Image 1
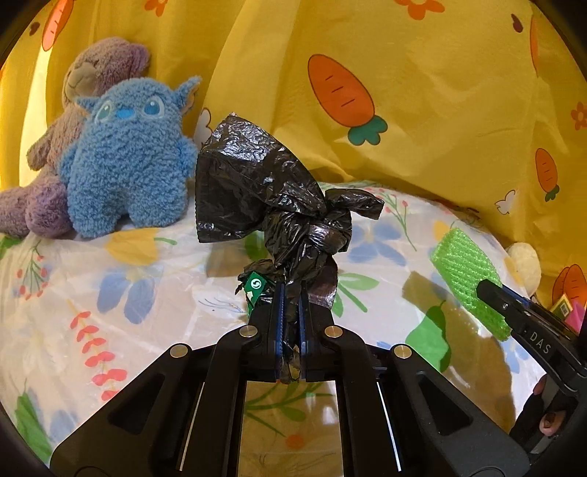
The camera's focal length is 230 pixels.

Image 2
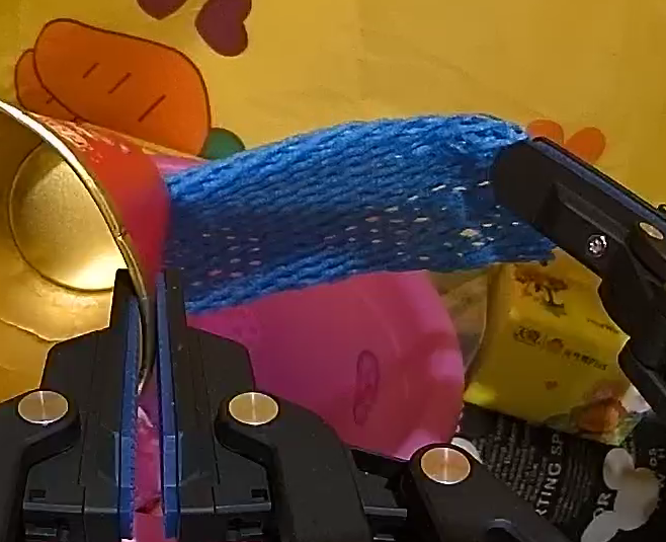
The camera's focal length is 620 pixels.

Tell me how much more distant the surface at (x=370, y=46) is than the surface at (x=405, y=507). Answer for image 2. Around 31.0cm, I think.
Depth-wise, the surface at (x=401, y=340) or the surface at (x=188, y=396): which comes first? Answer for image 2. The surface at (x=188, y=396) is the nearer one.
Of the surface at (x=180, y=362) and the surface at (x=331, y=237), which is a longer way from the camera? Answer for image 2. The more distant is the surface at (x=331, y=237).
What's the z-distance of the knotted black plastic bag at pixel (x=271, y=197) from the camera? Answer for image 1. Roughly 13.1cm.
